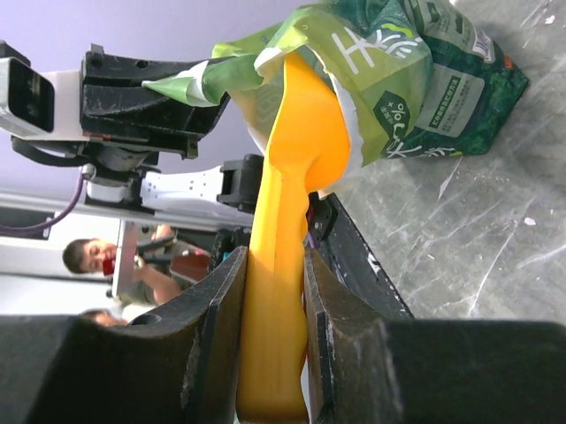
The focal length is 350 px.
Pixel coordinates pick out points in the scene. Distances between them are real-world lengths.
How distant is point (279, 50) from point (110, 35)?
0.595 metres

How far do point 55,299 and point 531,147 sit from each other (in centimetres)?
363.3

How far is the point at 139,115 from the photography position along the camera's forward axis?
0.274m

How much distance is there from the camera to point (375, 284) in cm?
39.2

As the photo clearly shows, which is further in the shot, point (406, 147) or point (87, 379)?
point (406, 147)

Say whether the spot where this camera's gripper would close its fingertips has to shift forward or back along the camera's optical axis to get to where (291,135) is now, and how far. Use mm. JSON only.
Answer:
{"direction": "forward", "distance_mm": 27}

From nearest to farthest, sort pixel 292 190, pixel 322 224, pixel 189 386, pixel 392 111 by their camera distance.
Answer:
pixel 189 386
pixel 292 190
pixel 392 111
pixel 322 224

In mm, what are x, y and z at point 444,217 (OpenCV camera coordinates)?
(138, 7, 308)

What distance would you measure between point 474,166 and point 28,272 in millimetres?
3938

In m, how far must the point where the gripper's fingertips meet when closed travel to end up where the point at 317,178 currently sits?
0.049

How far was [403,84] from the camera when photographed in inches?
8.38

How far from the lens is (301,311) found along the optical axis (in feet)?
0.381

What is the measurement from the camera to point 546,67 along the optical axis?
0.238 metres

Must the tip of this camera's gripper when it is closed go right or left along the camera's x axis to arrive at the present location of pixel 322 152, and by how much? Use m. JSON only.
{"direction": "right", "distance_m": 0.022}

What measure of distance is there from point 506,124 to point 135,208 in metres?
0.584

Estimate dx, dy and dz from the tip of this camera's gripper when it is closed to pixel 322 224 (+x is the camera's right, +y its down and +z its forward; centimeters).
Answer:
(5.4, 0.3, 37.6)

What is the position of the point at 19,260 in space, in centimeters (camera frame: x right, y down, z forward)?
(-246.6, 45.5, 313.6)

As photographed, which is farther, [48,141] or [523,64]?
[48,141]

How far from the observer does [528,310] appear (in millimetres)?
226

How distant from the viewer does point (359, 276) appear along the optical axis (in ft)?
1.394

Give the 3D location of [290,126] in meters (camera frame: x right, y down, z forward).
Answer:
(0.000, -0.043, 0.178)

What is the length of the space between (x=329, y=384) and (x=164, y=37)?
0.759 metres

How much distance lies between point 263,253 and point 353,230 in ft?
1.104

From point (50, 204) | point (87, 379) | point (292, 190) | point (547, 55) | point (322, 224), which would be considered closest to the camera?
point (87, 379)

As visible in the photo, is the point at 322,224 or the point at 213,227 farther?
the point at 213,227

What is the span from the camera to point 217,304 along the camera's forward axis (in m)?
0.083

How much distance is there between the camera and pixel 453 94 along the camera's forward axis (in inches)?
9.93
